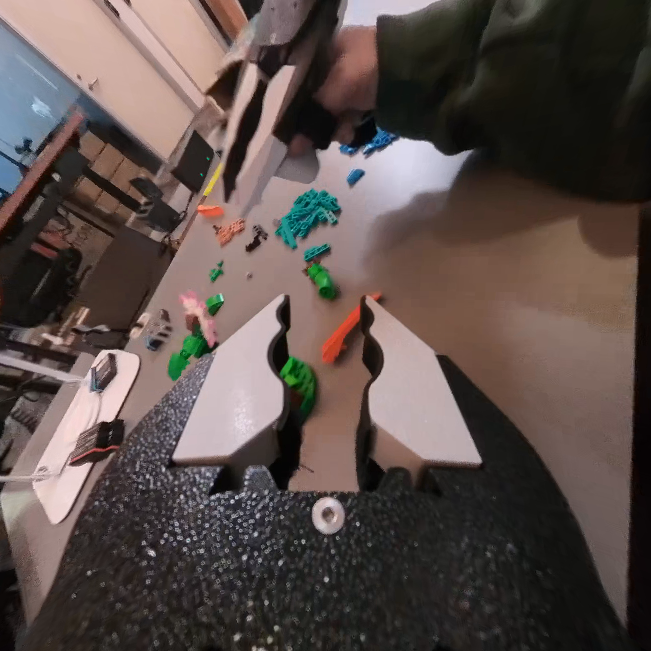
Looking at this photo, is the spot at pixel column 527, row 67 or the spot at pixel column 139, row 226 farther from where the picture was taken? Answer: spot at pixel column 139, row 226
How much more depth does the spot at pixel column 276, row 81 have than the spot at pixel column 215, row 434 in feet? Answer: 0.4
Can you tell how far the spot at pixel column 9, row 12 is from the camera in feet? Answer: 8.1
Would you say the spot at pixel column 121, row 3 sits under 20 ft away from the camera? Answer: yes
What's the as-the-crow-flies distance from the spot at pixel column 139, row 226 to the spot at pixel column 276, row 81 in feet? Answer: 12.0
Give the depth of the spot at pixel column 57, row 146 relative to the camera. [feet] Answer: 4.0
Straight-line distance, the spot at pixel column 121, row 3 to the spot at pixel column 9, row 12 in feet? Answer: 3.6
